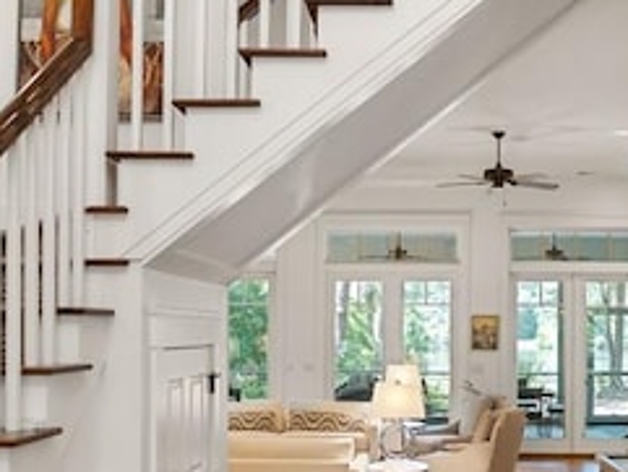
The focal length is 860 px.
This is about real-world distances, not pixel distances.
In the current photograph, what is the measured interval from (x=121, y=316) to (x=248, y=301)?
301 inches

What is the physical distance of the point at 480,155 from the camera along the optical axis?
9.16 metres

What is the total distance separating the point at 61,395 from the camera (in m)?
2.62

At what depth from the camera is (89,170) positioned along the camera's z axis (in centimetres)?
298

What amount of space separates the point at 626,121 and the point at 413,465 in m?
3.66

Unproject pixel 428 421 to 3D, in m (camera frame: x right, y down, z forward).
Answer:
(1.40, 2.25, 10.20)

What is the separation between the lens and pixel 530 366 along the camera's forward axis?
1029cm

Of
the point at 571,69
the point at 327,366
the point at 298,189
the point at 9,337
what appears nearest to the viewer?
the point at 9,337

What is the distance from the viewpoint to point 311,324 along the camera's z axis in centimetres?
1032

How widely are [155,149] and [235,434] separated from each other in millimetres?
3722

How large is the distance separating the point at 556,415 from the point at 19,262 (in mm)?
8857

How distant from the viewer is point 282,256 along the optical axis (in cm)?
1045

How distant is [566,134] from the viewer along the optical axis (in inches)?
318

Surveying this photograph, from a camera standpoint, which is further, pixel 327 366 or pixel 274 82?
pixel 327 366

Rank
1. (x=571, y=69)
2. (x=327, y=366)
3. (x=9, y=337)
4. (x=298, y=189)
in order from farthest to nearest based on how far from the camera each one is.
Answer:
(x=327, y=366), (x=571, y=69), (x=298, y=189), (x=9, y=337)

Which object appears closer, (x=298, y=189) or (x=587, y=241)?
(x=298, y=189)

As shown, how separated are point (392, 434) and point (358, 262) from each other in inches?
126

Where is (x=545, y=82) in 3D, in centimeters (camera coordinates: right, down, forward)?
(174, -113, 646)

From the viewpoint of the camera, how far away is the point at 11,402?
236 cm

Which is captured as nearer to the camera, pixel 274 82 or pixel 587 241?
pixel 274 82

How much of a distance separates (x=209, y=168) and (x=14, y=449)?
1147 mm

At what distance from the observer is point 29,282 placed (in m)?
2.51

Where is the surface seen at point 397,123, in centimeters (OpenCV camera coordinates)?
(35, -45, 363)
